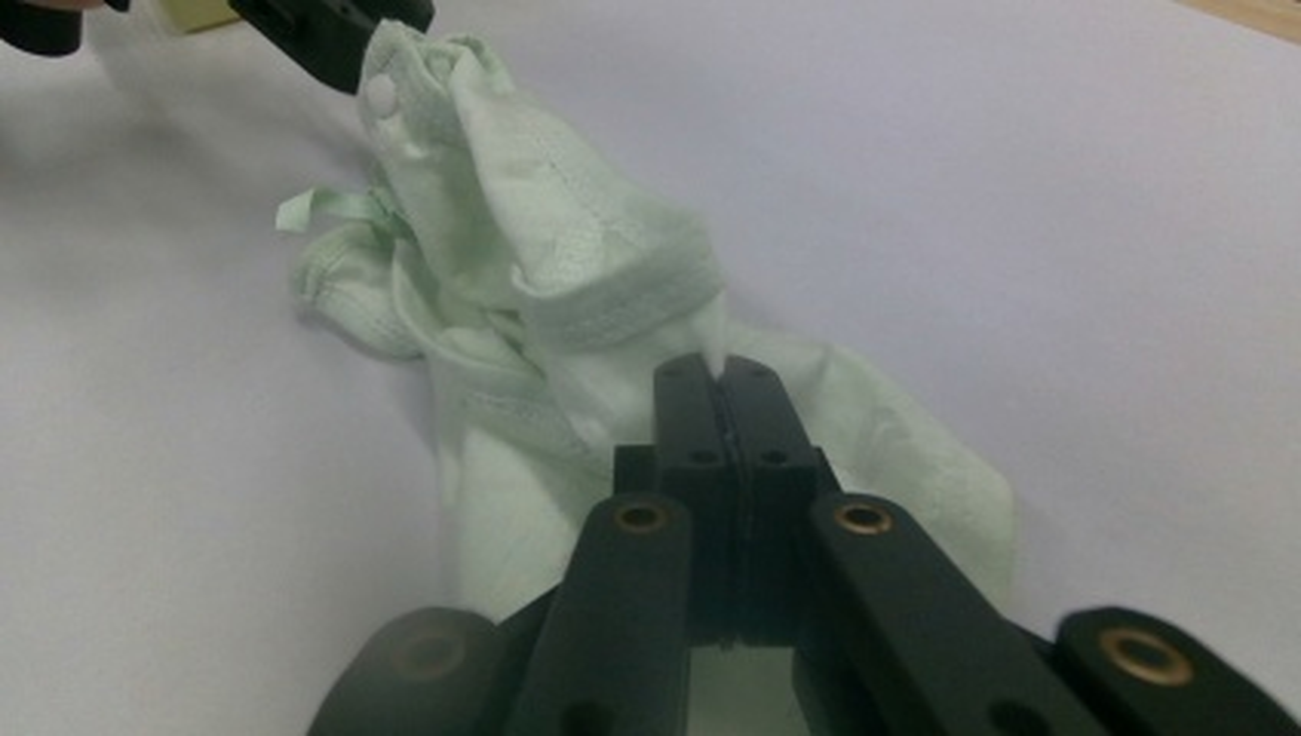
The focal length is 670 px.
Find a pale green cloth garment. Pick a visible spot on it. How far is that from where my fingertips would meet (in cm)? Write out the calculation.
Where the fingertips would meet: at (702, 406), depth ≈ 11.2 cm
Pale green cloth garment: at (556, 289), depth ≈ 11.1 cm
Ahead = object depth − fingertip depth = 11.1 − 11.2 = -0.1 cm
Right of the fingertips ≈ -2.4 cm
Down from the fingertips ≈ -1.9 cm
Total distance = √(ahead² + right² + down²) = √((-0.1)² + (-2.4)² + (-1.9)²) = 3.1 cm
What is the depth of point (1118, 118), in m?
0.25
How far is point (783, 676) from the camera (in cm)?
13.0
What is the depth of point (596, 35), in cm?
29.9
